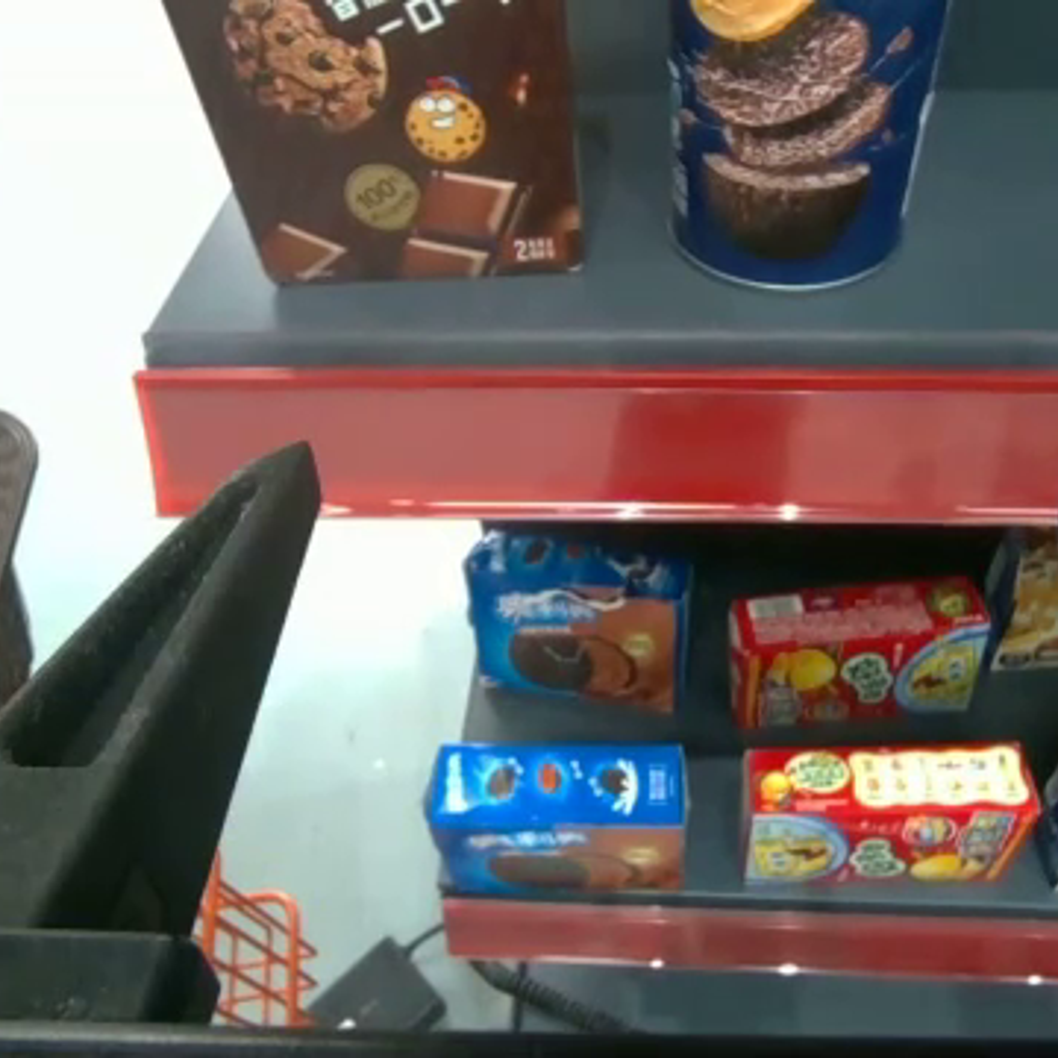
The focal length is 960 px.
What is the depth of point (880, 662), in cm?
53.7
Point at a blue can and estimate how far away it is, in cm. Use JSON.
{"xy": [800, 72], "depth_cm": 20.3}
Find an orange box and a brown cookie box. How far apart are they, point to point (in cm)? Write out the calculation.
Orange box: pixel (891, 812), depth ≈ 46.6 cm
Brown cookie box: pixel (383, 195), depth ≈ 23.3 cm
Offset across the image ≈ 28.8 cm
Depth offset = 46.6 − 23.3 = 23.3 cm
Total distance = √(offset across the image² + depth offset²) = √(28.8² + 23.3²) = 37.0 cm
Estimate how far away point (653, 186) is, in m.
0.28
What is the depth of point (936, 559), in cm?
56.3
